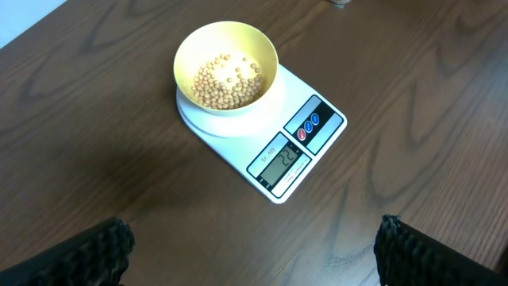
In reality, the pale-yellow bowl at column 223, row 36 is 11.9 cm wide.
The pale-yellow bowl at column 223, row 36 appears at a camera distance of 32.5 cm.
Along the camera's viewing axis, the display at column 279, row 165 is 32.3 cm out.
